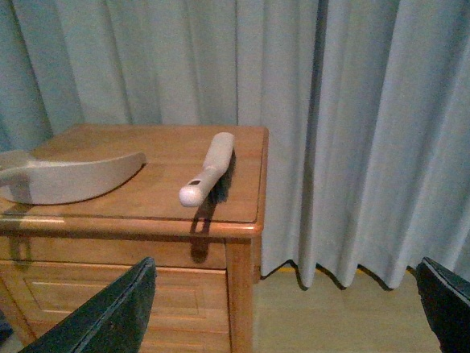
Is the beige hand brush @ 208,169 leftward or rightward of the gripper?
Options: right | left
left
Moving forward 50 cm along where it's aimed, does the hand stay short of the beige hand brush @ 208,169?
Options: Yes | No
No
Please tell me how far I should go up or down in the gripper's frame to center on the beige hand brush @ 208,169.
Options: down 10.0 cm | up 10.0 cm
down 10.0 cm
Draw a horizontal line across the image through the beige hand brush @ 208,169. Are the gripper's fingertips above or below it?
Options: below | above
below
